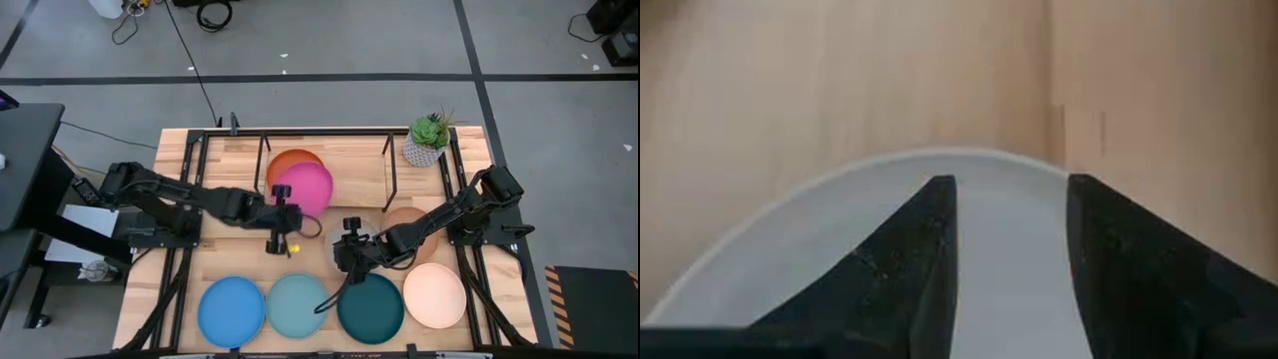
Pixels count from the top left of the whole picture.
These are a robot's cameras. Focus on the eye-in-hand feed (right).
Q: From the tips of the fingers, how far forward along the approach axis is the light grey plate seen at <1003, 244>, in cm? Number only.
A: 6.7
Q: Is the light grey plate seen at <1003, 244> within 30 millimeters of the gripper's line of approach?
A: Nope.
